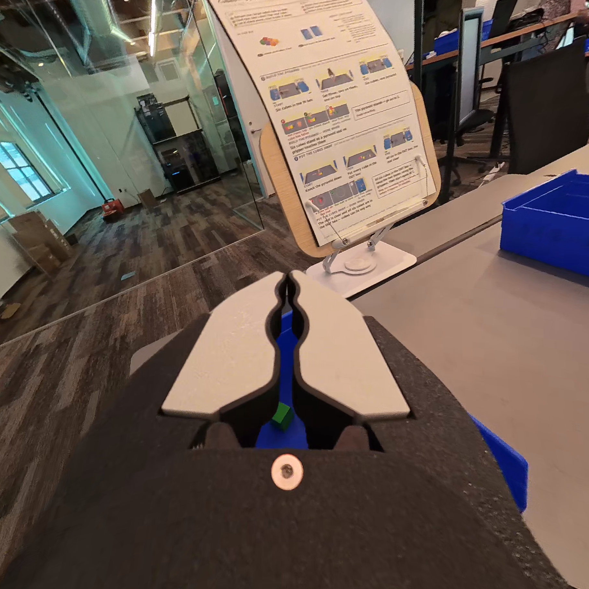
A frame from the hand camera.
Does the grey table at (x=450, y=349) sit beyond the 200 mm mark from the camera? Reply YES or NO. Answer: YES
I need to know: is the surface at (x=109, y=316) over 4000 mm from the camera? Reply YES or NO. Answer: NO
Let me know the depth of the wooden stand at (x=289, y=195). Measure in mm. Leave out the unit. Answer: 427
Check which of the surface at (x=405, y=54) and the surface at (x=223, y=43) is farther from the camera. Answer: surface at (x=405, y=54)
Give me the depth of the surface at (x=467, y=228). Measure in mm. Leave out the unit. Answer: 655
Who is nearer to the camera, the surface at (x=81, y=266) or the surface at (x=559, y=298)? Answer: surface at (x=559, y=298)
